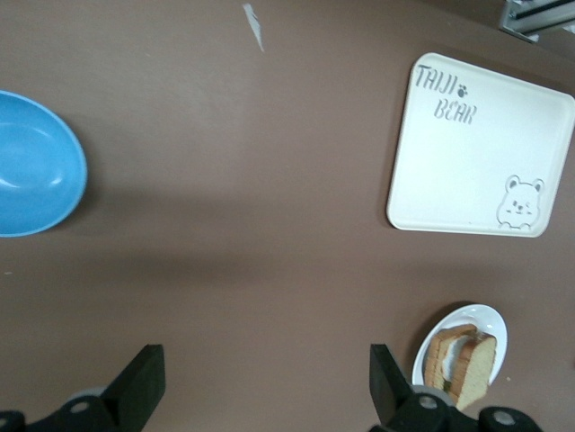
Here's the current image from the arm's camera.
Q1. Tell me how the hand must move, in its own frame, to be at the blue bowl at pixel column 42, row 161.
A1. 0.248 meters to the left, 0.105 meters up, 0.204 meters forward

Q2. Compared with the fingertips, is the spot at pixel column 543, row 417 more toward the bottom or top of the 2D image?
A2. bottom

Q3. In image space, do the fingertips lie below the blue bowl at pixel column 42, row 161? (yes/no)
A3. yes

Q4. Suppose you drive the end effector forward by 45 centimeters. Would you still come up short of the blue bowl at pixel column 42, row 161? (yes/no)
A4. no

